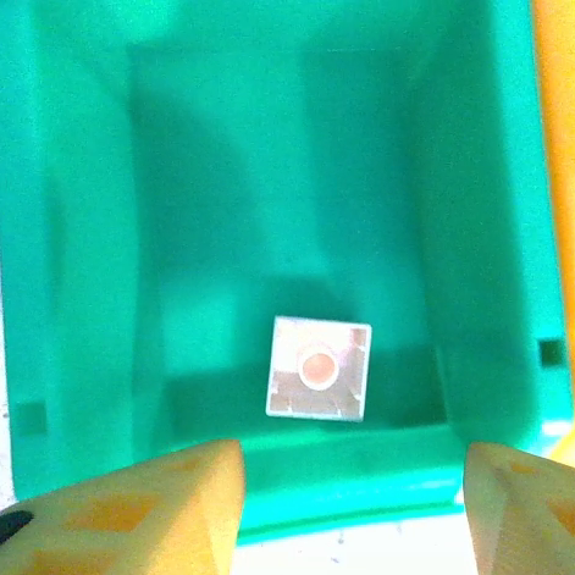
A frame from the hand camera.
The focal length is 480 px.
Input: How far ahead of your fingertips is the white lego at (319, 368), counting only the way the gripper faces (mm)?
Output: 59 mm
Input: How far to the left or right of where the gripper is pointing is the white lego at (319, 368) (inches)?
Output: left: 0.4 in
